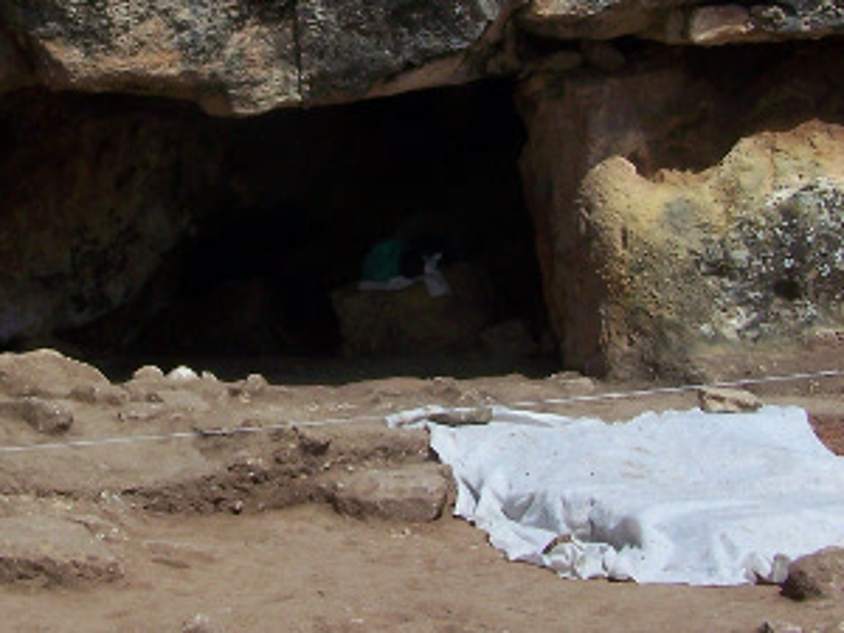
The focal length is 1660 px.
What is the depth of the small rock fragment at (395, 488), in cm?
482.4
